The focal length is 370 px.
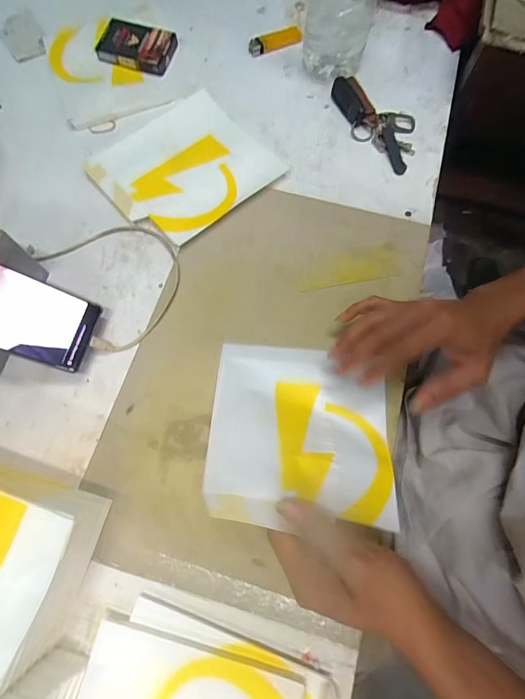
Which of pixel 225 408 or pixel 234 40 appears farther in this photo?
pixel 234 40

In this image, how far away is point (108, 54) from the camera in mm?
513

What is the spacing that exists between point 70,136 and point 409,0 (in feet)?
1.824

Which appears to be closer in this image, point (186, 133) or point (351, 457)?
point (351, 457)

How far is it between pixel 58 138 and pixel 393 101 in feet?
1.506

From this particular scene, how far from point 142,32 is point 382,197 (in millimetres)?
418

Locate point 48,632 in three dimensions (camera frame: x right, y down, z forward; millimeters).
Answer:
(-182, 242, 315)

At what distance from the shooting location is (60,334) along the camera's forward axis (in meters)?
0.365

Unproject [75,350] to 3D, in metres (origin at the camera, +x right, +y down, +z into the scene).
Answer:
(-0.188, 0.001, 0.372)

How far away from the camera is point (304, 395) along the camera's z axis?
370 millimetres

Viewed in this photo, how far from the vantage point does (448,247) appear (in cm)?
120.0

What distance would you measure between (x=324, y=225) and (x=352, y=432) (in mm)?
253

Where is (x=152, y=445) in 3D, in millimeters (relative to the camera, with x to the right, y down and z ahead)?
(-110, 96, 367)

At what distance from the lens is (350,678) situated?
304 millimetres

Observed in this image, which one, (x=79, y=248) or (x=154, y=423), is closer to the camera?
(x=154, y=423)

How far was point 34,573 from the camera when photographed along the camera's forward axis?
0.265m

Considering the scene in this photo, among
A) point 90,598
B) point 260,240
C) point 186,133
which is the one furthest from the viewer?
point 186,133

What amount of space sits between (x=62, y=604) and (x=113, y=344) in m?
0.241

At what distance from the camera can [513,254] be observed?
1240 mm

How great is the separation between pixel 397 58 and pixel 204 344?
1.737 feet

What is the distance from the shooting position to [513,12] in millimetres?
438

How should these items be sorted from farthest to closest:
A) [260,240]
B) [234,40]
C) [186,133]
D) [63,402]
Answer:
1. [234,40]
2. [186,133]
3. [260,240]
4. [63,402]

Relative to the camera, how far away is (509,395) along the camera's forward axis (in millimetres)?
384
